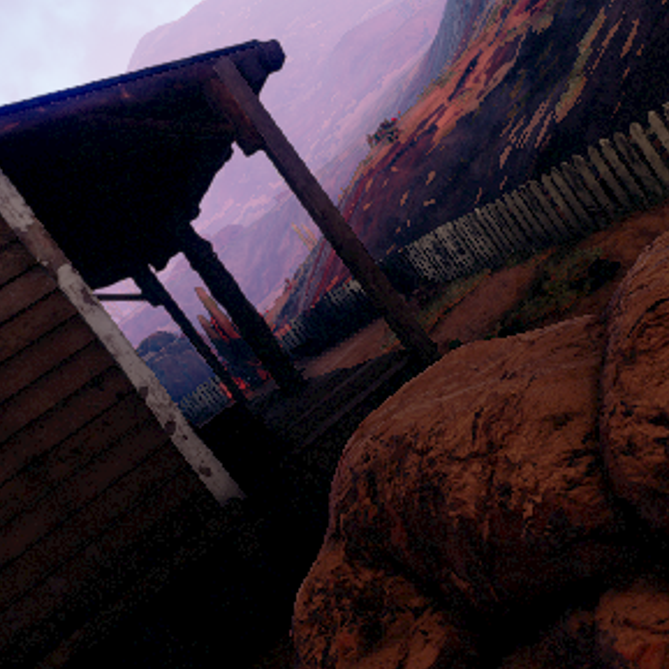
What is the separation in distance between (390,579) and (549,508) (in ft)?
2.34

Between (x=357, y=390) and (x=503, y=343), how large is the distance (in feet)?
10.8

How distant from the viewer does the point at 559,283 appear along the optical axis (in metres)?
8.72

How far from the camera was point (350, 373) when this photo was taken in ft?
23.4

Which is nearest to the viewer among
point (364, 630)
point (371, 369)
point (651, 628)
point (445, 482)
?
point (651, 628)

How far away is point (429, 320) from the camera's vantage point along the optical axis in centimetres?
1233

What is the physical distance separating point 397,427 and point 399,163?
20.8 meters

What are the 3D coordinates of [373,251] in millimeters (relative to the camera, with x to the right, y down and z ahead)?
(1117, -2398, 21189)

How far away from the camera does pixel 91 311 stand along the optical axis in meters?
5.04

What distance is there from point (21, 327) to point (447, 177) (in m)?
16.5

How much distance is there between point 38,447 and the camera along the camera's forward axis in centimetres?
481

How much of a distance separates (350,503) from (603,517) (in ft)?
3.33

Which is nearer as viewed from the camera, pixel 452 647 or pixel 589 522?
pixel 589 522

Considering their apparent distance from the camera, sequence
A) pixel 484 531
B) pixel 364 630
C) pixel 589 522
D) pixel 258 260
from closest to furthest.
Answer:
pixel 589 522 < pixel 484 531 < pixel 364 630 < pixel 258 260

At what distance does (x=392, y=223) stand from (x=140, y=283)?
11199 millimetres

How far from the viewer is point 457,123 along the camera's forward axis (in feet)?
69.7

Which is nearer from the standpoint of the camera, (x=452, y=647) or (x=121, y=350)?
(x=452, y=647)

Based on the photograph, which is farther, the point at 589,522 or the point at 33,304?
the point at 33,304

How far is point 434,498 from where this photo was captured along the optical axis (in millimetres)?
2198

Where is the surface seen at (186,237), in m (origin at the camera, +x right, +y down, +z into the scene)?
(-1.68, -1.11, 8.35)

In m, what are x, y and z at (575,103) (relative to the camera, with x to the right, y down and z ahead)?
(4.64, -4.48, 14.36)

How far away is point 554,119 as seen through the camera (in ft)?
50.0

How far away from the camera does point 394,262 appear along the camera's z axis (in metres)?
16.7
